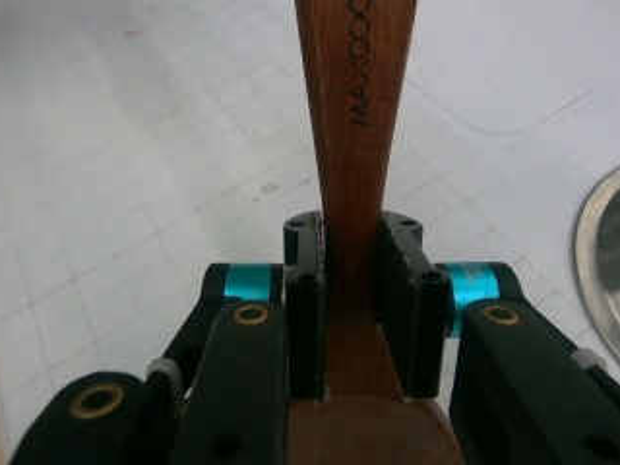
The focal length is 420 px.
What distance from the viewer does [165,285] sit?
8.23 inches

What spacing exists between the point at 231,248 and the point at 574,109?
206 mm

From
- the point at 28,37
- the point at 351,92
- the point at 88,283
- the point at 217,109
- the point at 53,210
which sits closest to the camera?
the point at 351,92

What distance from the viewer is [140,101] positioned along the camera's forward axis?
0.908 feet

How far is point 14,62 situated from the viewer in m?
0.31

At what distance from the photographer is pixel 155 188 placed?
0.24m

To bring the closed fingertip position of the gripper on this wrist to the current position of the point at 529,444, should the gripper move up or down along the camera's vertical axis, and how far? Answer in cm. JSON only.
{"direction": "down", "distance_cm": 1.8}

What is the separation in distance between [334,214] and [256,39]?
0.25 m

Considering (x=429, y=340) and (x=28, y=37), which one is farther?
(x=28, y=37)

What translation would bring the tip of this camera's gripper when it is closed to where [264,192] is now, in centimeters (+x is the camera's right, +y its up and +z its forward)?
(-3.3, 2.8, 11.8)

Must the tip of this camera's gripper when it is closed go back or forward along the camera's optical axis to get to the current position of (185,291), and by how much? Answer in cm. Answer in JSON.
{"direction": "forward", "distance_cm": 9.4}

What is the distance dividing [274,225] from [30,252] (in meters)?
0.14

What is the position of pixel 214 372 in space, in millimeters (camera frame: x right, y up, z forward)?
(-12, -18, 54)

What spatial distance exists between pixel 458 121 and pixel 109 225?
0.672ft

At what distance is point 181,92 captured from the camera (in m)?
0.28

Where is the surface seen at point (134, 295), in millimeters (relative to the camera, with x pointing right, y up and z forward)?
(-87, -31, 208)

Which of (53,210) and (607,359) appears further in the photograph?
(53,210)

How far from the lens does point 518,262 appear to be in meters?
0.20

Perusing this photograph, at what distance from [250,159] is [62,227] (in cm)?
11.2

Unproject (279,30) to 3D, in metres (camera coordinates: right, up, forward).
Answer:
(-0.022, 0.145, 0.299)

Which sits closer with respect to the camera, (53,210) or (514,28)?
(53,210)

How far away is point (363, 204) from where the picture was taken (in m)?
0.09

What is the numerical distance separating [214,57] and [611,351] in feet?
0.93

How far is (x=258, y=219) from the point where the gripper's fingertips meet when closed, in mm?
116

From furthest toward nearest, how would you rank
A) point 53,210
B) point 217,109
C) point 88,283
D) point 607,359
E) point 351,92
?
1. point 217,109
2. point 53,210
3. point 88,283
4. point 607,359
5. point 351,92

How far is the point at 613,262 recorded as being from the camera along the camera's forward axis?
0.19 metres

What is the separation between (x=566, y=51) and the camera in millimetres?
261
